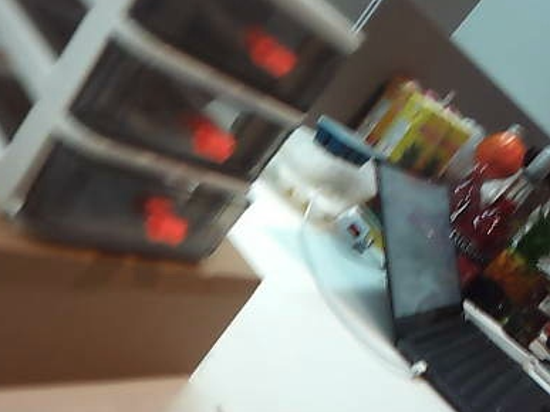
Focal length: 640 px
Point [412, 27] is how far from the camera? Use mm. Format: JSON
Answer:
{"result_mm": 1222}
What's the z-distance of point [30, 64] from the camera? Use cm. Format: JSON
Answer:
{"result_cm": 32.7}
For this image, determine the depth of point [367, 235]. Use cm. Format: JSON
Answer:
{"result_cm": 98.1}
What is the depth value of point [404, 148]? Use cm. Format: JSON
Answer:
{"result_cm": 121.2}
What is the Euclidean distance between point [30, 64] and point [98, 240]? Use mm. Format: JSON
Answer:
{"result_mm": 96}
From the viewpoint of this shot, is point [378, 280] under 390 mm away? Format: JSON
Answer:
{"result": false}
